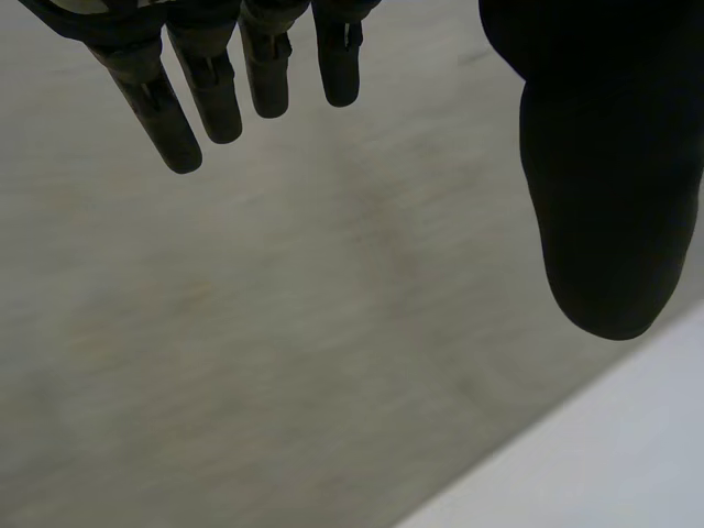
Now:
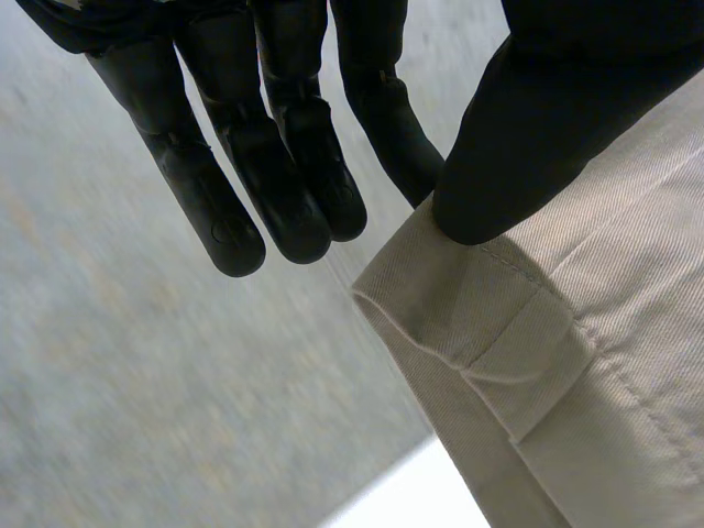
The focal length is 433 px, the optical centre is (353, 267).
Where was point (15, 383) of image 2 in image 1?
[45, 375]
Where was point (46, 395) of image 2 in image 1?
[75, 391]
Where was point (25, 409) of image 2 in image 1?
[53, 404]
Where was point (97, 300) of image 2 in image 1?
[133, 293]
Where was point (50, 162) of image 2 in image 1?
[93, 143]
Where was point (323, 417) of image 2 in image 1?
[364, 434]
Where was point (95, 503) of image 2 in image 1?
[118, 510]
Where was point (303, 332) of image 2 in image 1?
[347, 341]
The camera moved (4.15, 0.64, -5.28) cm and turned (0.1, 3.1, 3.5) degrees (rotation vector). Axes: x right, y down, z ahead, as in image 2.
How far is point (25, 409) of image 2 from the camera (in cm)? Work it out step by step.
Match in image 1: (53, 404)
Lens distortion: small
Without the rotation = (53, 404) rotated by (-0.1, -3.1, -3.5) degrees = (26, 430)
Shift in y = 430 - 409 = 21 px
Pixels from centre = 430 - 267 = 163 px
Depth = (focal length × move down - pixels from centre × move ahead) / shift = (433 × 0.64 - 163 × (-5.28)) / 21 = (277.12 - (-860.64)) / 21 = 1137.76 / 21 = 54.2 cm
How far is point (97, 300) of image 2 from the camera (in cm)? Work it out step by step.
Match in image 1: (133, 293)
Lens distortion: small
Without the rotation = (133, 293) rotated by (-0.1, -3.1, -3.5) degrees = (105, 309)
Shift in y = 309 - 300 = 9 px, too small to triangulate
Depth ≈ 58.5 cm
